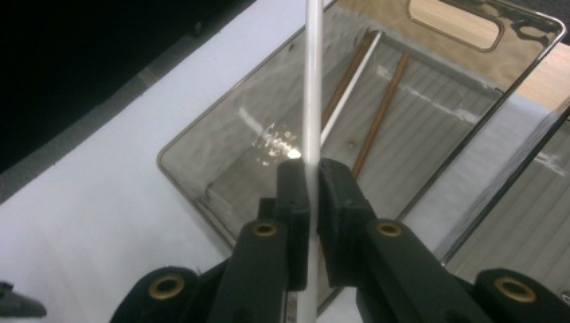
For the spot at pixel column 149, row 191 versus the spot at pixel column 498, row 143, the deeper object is the spot at pixel column 149, row 191.
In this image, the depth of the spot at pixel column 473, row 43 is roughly 25.1 cm.
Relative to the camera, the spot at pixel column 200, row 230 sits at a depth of 26.5 cm.
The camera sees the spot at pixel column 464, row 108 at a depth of 26.2 cm.
